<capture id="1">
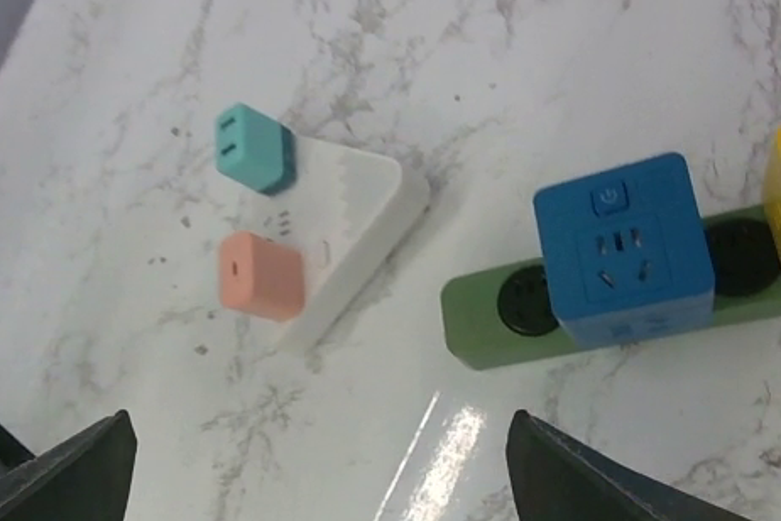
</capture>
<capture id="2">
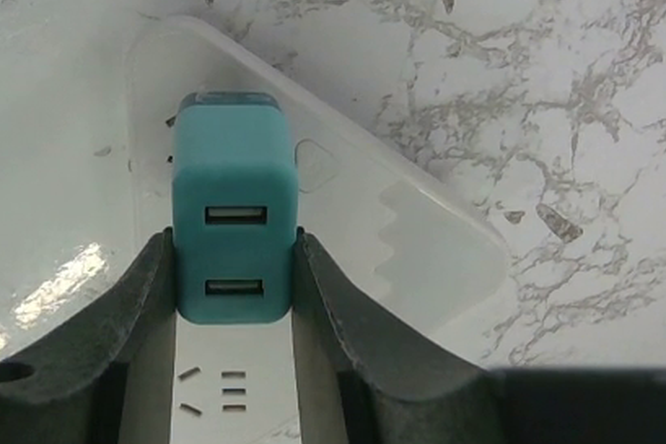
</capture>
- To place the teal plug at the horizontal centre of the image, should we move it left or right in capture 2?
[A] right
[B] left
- A
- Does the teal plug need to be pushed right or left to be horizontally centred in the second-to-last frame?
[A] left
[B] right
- B
